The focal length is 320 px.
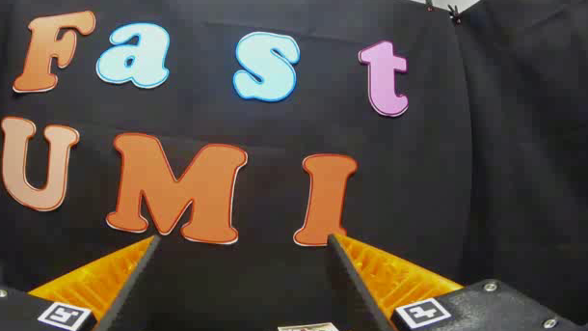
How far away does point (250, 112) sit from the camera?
87.3 centimetres

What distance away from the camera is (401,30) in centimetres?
105.3

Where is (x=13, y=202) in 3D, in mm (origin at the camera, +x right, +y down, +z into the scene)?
(-880, 195, 726)

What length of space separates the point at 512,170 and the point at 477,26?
0.704m

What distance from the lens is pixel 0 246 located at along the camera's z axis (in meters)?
0.714

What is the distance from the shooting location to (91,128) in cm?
78.4

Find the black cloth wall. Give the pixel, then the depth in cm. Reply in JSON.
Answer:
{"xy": [220, 10], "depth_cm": 89.8}

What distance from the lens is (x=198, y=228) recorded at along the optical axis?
0.810 metres

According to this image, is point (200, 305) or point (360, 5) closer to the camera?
point (200, 305)

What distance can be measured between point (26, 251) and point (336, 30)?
1361mm

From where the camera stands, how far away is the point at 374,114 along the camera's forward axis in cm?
96.5

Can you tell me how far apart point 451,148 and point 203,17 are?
99.2 cm

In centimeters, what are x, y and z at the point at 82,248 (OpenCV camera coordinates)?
(-59.4, 31.3, 75.3)

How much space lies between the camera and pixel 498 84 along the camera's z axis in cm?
100.4

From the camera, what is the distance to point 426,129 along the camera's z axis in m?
1.013

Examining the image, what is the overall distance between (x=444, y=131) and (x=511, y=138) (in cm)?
27.1

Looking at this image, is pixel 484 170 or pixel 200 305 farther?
pixel 484 170
